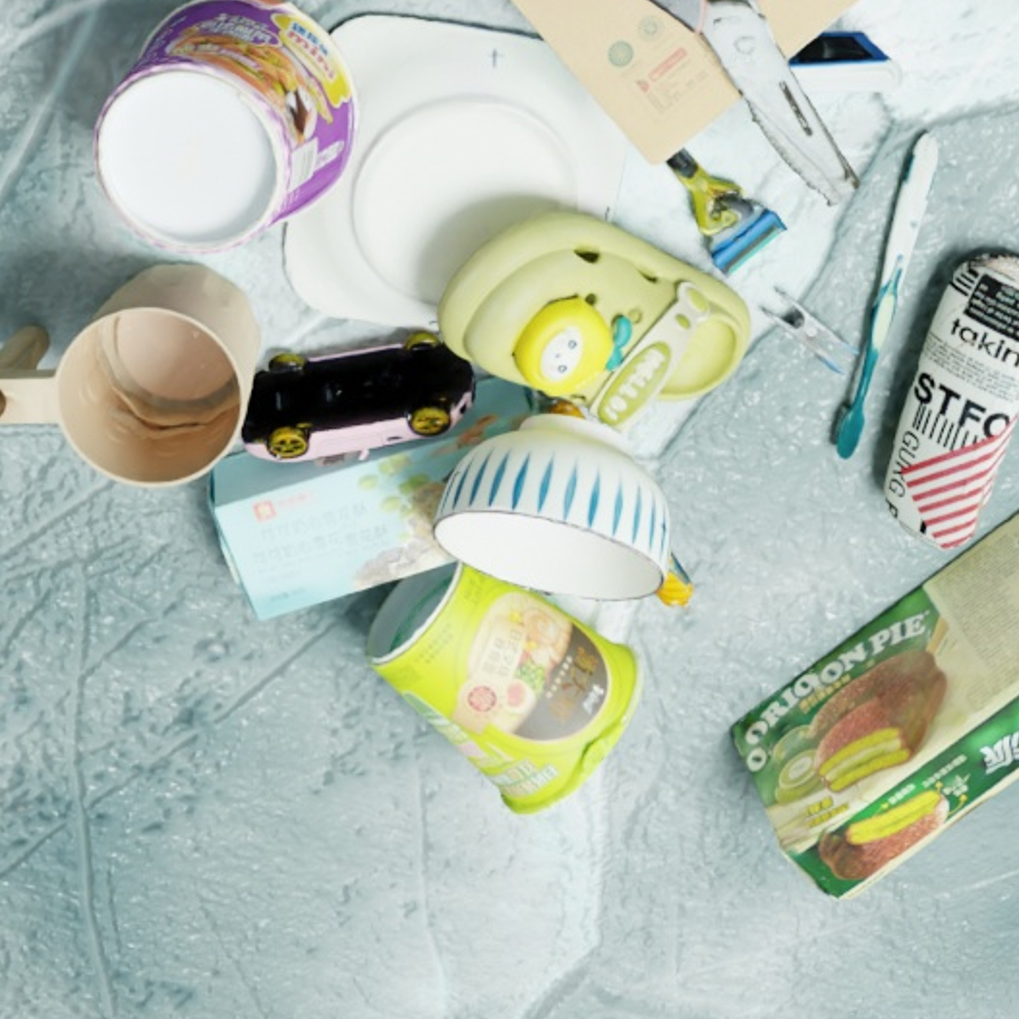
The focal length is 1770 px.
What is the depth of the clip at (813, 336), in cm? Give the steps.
Endpoints: (766, 297), (853, 366)
Physical size ≈ 6.0 cm
Apparent size = √((853 − 766)² + (366 − 297)²) = 111 px
Distance from the camera = focal length × physical size ÷ apparent size = 1770 × 6.0 ÷ 111 = 95.7 cm
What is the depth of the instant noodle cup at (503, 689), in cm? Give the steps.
Endpoints: (400, 581), (592, 775)
Physical size ≈ 14.9 cm
Apparent size = √((592 − 400)² + (775 − 581)²) = 273 px
Distance from the camera = focal length × physical size ÷ apparent size = 1770 × 14.9 ÷ 273 = 96.6 cm
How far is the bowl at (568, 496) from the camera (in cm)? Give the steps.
Endpoints: (435, 513), (669, 513)
Physical size ≈ 11.5 cm
Apparent size = 669 − 435 = 234 px
Distance from the camera = focal length × physical size ÷ apparent size = 1770 × 11.5 ÷ 234 = 87.0 cm
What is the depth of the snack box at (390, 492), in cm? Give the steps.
Endpoints: (208, 504), (534, 406)
Physical size ≈ 17.8 cm
Apparent size = √((534 − 208)² + (504 − 406)²) = 340 px
Distance from the camera = focal length × physical size ÷ apparent size = 1770 × 17.8 ÷ 340 = 92.7 cm
